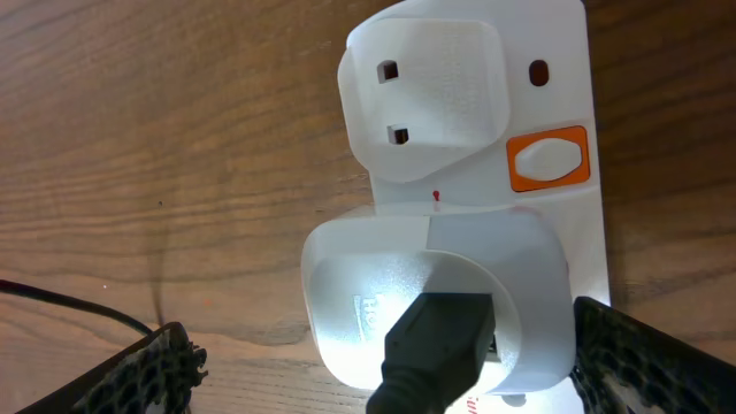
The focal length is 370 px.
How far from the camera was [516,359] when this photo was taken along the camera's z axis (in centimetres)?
8.3

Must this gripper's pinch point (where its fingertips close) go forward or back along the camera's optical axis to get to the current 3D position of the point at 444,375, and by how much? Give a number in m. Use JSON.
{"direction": "back", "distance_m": 0.038}

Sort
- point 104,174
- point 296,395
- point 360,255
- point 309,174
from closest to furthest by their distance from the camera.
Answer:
1. point 360,255
2. point 309,174
3. point 296,395
4. point 104,174

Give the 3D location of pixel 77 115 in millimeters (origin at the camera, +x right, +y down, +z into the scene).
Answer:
(-164, -51, 211)

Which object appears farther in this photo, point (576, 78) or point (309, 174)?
point (309, 174)

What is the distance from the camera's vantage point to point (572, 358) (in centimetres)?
8.0

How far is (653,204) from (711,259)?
0.075ft

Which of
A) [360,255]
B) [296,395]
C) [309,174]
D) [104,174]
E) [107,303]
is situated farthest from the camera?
[107,303]

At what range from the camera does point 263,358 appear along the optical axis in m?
0.193

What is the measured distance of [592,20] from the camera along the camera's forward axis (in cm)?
11.1

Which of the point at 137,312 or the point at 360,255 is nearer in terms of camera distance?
the point at 360,255

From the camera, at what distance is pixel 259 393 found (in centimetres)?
20.0

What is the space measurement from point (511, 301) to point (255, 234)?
129 mm

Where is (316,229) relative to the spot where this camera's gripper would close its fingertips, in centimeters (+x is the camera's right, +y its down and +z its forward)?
(-1.3, -2.8, 0.9)

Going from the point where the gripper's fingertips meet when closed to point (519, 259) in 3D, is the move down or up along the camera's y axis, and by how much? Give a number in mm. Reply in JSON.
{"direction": "up", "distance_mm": 23}

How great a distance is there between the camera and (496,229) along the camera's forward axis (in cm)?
8.6

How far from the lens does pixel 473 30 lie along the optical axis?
3.95 inches

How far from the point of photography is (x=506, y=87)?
0.329 ft

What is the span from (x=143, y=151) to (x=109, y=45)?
0.055 metres

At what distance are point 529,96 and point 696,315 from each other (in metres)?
0.089

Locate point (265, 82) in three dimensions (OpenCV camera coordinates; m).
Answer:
(-0.043, -0.053, 0.159)

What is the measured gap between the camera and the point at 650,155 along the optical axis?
11.2 centimetres

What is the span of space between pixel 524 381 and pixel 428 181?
5.9 centimetres

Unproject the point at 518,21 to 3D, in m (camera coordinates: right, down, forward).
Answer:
(0.041, -0.049, 0.098)

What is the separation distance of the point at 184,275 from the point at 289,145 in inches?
3.99

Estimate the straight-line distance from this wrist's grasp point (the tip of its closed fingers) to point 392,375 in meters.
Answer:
0.039
